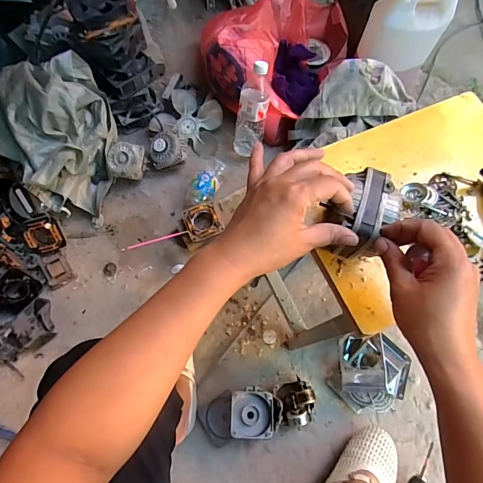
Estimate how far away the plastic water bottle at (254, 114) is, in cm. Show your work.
Edges: (261, 60), (245, 157)
Actual size: about 23.9 cm
Size in the image = sqrt((261 - 245)^2 + (157 - 60)^2) = 98 px
Focal length: about 370 px
Distance from the camera = focal length * actual size / size in the image = 370 * 23.9 / 98 = 90.2 cm
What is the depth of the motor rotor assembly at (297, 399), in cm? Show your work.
Edges: (298, 376), (298, 429)
Actual size: about 11.0 cm
Size in the image = 429 - 376 = 53 px
Distance from the camera = focal length * actual size / size in the image = 370 * 11.0 / 53 = 76.8 cm
